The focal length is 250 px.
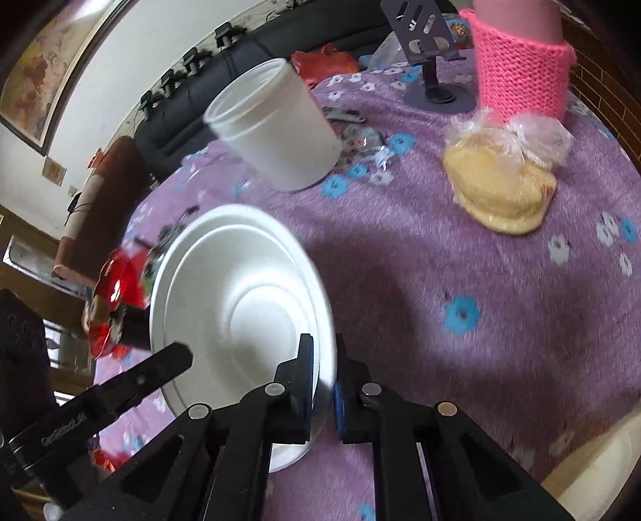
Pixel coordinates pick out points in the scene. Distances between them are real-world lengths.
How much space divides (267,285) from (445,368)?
0.399ft

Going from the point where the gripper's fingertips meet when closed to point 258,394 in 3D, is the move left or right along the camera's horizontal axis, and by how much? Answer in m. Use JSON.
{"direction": "left", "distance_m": 0.021}

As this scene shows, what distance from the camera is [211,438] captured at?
0.191 ft

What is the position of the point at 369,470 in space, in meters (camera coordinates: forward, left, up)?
(0.113, -0.032, -0.117)

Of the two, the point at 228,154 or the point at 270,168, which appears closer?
the point at 270,168

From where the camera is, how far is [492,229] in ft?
0.435

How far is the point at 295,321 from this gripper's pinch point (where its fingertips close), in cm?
2.7

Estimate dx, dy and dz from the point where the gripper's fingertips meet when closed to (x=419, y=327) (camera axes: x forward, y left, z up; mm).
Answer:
(6, -60, 6)

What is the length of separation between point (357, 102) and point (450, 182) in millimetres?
154

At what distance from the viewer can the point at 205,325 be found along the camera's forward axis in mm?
170

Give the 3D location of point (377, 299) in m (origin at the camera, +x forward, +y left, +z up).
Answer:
(0.153, -0.039, -0.015)

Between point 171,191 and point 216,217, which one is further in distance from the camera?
point 171,191

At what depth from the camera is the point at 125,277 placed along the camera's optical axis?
11.68 inches

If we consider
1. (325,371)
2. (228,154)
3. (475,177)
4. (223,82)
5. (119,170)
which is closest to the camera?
(325,371)

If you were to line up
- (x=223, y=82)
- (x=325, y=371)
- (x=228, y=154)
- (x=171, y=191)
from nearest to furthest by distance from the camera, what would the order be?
1. (x=325, y=371)
2. (x=228, y=154)
3. (x=171, y=191)
4. (x=223, y=82)

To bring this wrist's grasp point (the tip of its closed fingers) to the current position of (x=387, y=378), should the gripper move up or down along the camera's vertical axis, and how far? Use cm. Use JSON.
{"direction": "down", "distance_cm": 2.3}

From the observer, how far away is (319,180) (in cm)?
20.8

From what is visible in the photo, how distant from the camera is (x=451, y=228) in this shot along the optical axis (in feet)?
0.482

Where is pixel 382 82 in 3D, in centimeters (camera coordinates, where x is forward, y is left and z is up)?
(22.3, -8.1, 23.7)

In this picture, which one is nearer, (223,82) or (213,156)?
(213,156)

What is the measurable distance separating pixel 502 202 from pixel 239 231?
0.164m

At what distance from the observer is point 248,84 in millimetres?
153

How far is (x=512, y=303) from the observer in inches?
4.42

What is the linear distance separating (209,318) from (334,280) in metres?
0.097

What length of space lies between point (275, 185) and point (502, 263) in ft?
0.642

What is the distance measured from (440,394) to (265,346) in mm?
116

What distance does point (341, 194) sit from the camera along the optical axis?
0.644 ft
